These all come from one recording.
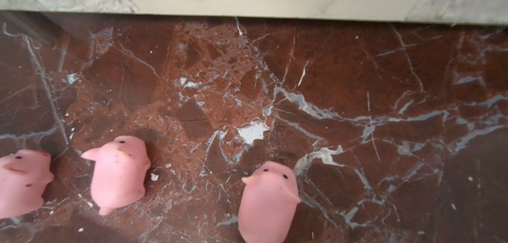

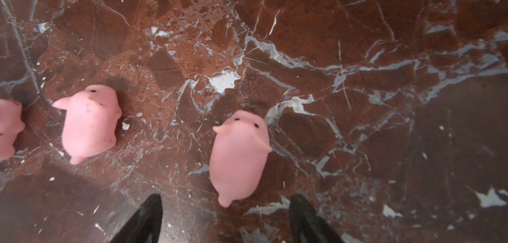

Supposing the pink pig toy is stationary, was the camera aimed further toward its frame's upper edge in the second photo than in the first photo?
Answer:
no
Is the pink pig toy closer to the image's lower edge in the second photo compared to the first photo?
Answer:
no
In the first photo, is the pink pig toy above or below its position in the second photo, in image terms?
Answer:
below
